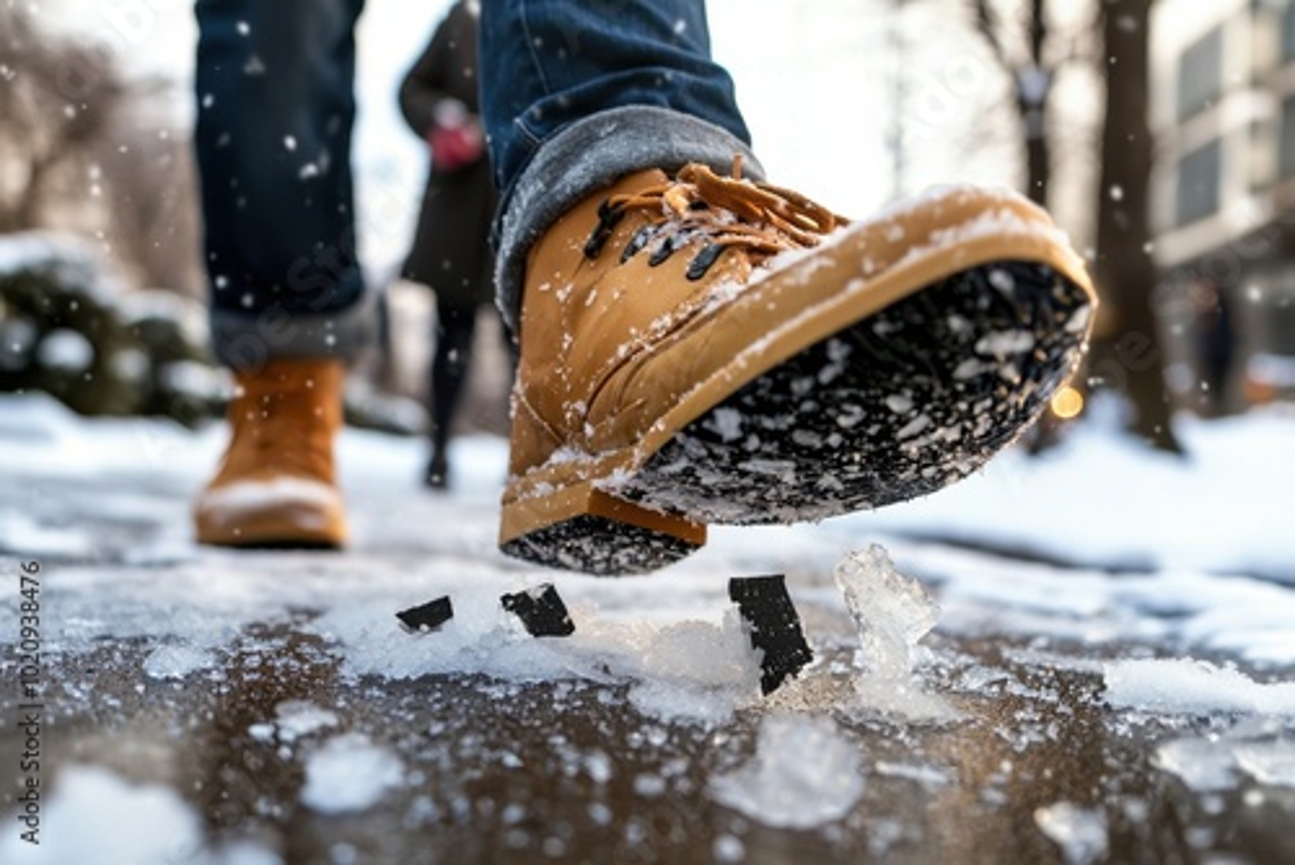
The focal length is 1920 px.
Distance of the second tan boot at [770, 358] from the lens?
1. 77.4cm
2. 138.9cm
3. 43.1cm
1.
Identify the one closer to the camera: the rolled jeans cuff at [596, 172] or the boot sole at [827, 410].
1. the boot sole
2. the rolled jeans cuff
1.
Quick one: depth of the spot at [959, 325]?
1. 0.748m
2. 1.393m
1.
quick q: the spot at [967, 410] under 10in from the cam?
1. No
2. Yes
1.
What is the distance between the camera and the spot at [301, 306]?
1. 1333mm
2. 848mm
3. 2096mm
1.
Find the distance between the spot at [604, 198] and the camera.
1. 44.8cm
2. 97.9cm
2.
